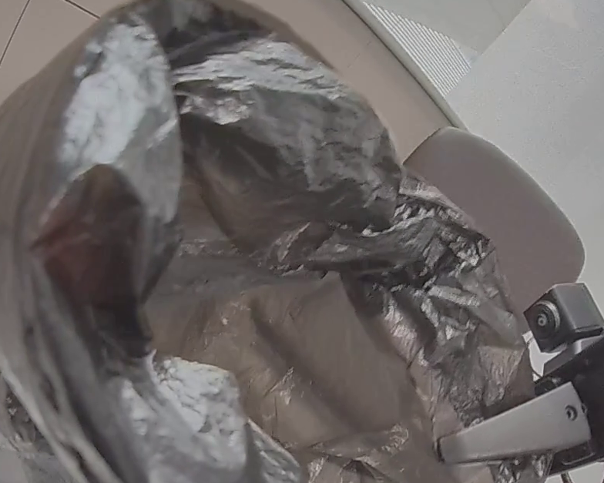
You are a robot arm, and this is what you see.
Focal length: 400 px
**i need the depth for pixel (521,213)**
~68.5 centimetres

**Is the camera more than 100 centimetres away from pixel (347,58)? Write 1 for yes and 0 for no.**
0

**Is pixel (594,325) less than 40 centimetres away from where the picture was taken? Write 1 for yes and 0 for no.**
1

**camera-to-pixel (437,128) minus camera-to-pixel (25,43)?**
~37.3 centimetres

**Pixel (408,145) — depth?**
~79.4 centimetres

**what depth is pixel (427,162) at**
~71.8 centimetres

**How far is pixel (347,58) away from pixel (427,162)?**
~23.8 centimetres

